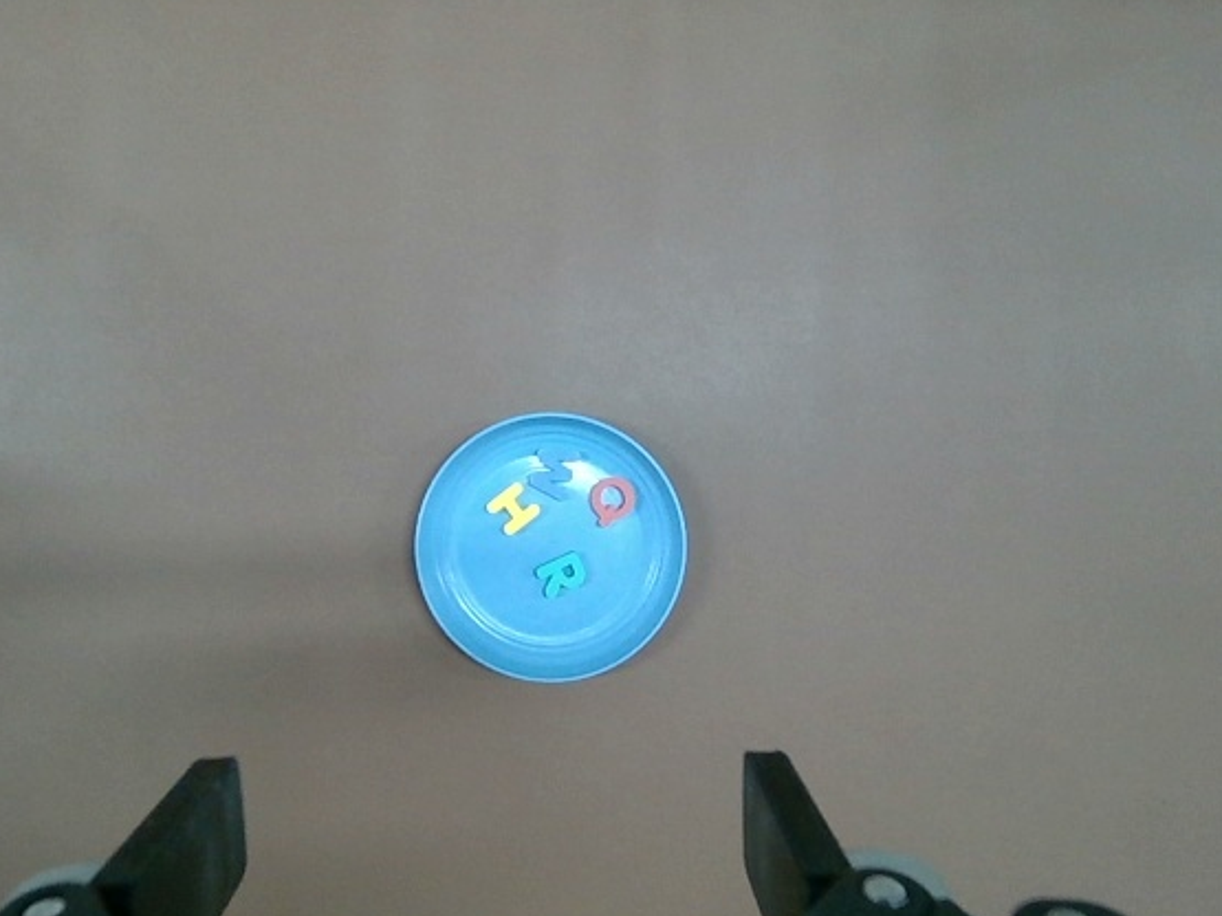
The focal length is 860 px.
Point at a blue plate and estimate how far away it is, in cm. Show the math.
Position in the image: (553, 533)
Endpoints: (417, 548), (685, 548)
Span in the image = 685 - 417 = 268 px
Actual span ~ 19.7 cm
Distance = focal length * actual span / span in the image = 860 * 19.7 / 268 = 63.2 cm
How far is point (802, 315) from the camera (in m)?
0.641
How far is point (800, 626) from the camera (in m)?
0.647
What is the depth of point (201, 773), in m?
0.139
